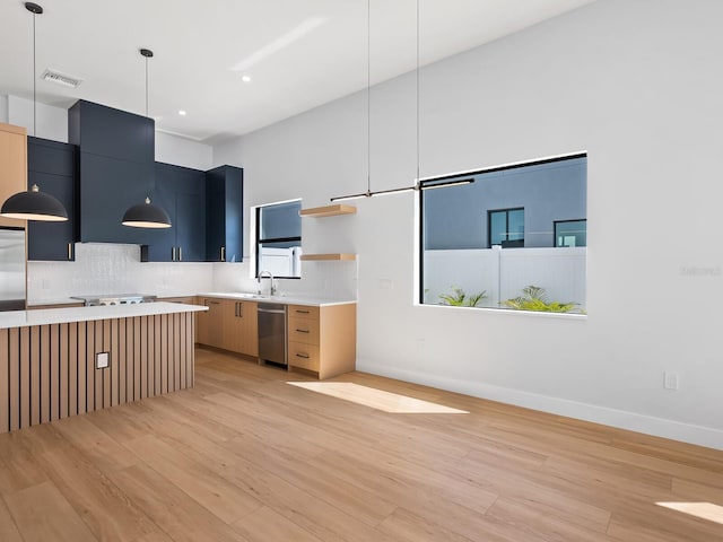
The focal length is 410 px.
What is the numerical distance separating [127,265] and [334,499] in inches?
210

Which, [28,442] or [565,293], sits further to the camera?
[565,293]

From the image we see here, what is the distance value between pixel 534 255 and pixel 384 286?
166 centimetres

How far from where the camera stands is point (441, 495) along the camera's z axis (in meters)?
2.36

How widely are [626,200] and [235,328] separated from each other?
4833 mm

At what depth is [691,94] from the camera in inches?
119

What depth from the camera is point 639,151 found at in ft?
10.6

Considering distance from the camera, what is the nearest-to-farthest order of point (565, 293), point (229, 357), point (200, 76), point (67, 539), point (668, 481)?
point (67, 539) < point (668, 481) < point (565, 293) < point (200, 76) < point (229, 357)

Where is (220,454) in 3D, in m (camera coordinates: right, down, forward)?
(-0.97, 1.26, 2.85)

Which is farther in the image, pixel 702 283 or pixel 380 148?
pixel 380 148

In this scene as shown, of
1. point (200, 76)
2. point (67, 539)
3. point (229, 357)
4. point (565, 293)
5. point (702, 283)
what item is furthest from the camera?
point (229, 357)

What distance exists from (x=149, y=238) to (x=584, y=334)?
5670mm

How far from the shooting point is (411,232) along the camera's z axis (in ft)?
15.0

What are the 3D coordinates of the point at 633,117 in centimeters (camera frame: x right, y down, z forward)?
(213, -120, 324)

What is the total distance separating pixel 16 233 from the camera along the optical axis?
14.4 feet

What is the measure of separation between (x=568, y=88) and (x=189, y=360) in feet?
14.8

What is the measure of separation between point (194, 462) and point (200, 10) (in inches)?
139

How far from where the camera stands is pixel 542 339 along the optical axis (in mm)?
3701

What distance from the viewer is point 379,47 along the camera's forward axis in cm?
409

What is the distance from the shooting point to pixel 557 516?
2.16m

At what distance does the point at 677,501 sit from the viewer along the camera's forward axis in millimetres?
2297

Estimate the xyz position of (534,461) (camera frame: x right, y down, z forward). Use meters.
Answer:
(1.16, 1.27, 2.76)

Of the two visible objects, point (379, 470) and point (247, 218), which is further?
point (247, 218)
